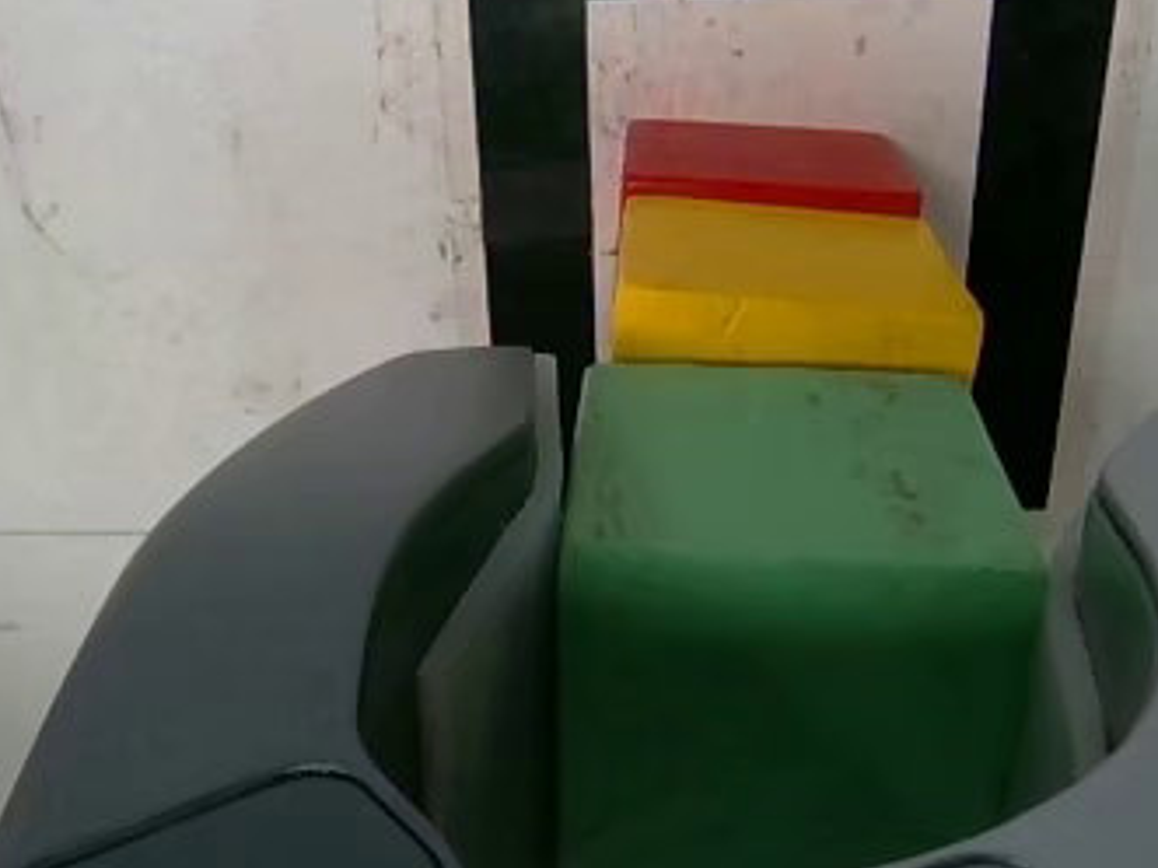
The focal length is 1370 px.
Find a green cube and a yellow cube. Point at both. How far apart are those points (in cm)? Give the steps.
Green cube: pixel (799, 586), depth: about 10.8 cm
Yellow cube: pixel (722, 281), depth: about 14.6 cm
Difference in the image plane: about 3.1 cm
Depth difference = 14.6 - 10.8 = 3.8 cm
Straight-line distance = sqrt(difference in the image plane^2 + depth difference^2) = sqrt(3.1^2 + 3.8^2) = 4.9 cm
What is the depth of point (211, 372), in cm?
24.2
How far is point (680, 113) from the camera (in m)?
0.21
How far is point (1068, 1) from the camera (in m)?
0.20
